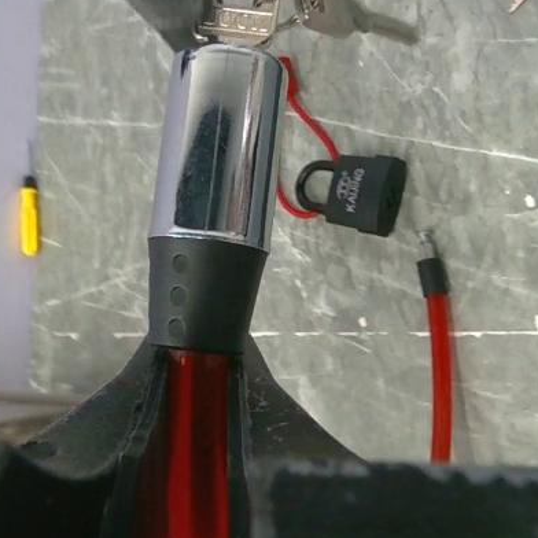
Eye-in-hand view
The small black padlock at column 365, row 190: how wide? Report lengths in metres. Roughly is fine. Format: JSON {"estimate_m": 0.05}
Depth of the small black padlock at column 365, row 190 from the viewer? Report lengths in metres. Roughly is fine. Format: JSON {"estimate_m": 0.43}
